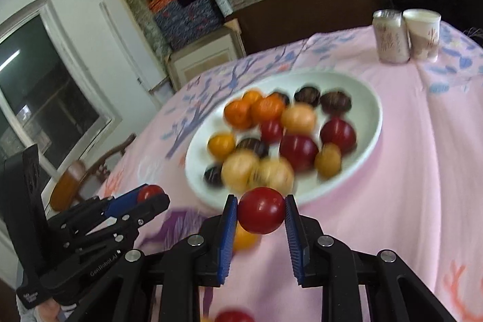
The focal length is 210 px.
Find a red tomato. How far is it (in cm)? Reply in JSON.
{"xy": [260, 208], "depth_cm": 11.1}
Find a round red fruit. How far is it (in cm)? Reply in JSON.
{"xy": [337, 131], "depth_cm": 19.0}
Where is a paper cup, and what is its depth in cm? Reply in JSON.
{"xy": [422, 23], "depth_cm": 21.3}
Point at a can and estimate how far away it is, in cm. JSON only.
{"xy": [390, 28], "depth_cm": 25.4}
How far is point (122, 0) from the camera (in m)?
0.979
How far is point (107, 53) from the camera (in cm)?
100.6
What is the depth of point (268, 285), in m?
0.149
